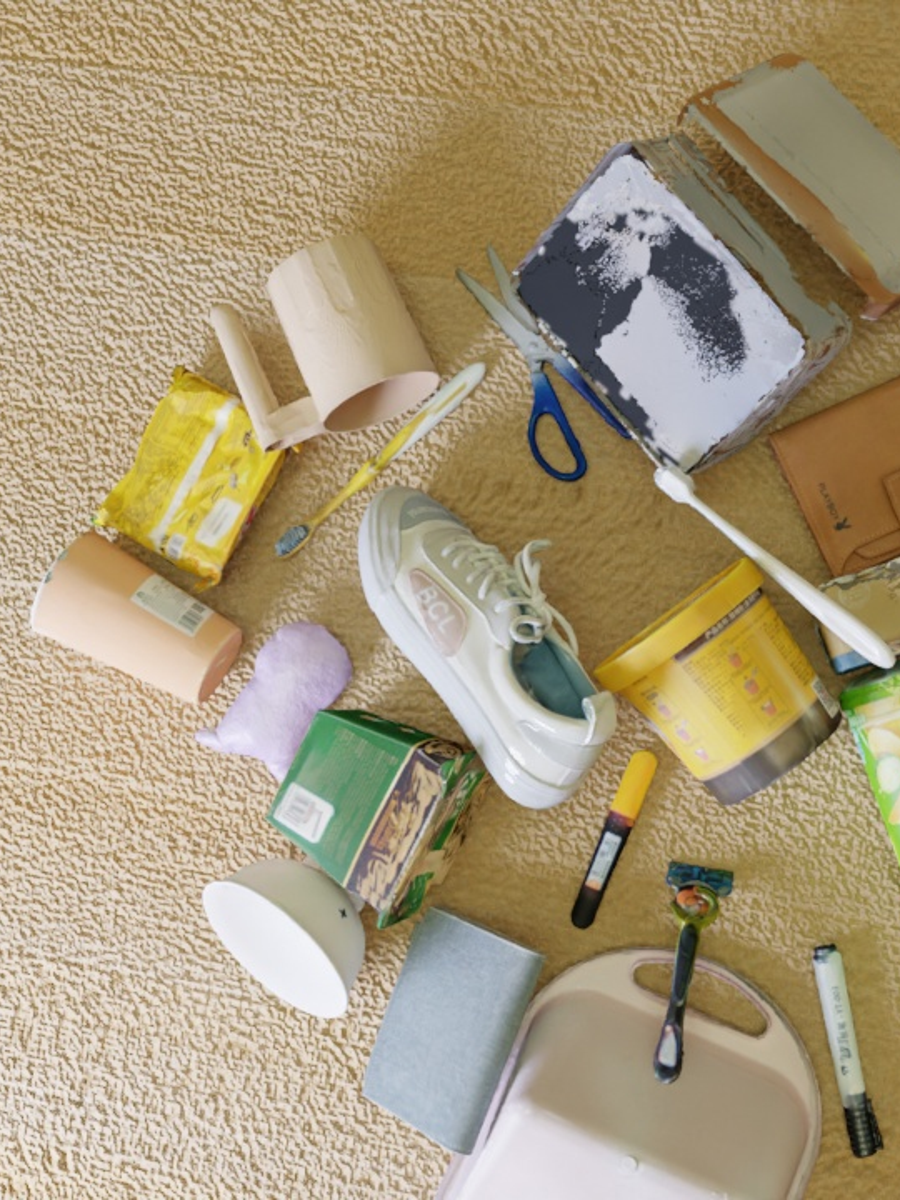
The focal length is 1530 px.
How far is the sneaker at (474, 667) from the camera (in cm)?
93.7
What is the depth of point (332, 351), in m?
0.956
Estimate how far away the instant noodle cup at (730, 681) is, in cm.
93.4
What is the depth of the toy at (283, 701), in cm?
101.5
